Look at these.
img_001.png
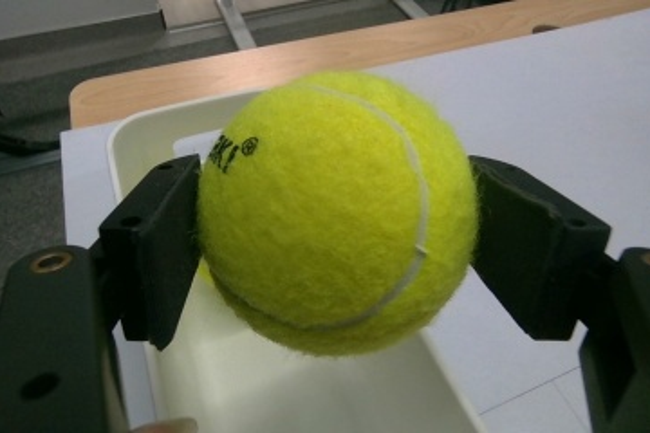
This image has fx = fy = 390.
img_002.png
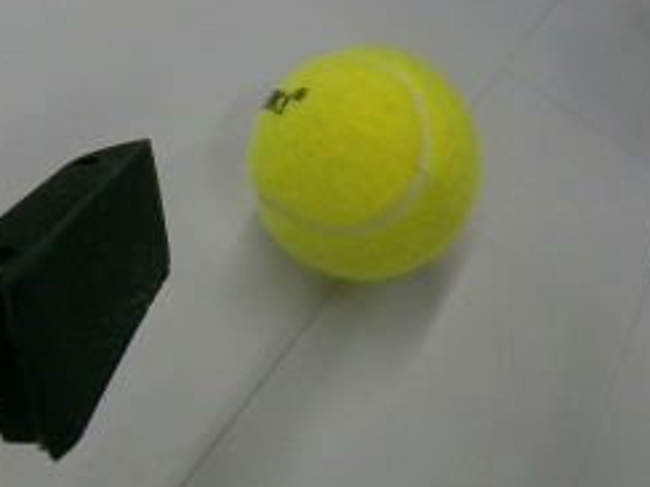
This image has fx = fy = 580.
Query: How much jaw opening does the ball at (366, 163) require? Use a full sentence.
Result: The breadth of the ball at (366, 163) is about 2.4 inches.
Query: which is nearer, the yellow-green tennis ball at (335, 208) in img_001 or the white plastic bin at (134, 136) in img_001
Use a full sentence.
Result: Of the two, the yellow-green tennis ball at (335, 208) in img_001 and the white plastic bin at (134, 136) in img_001, the one nearest the camera is the yellow-green tennis ball.
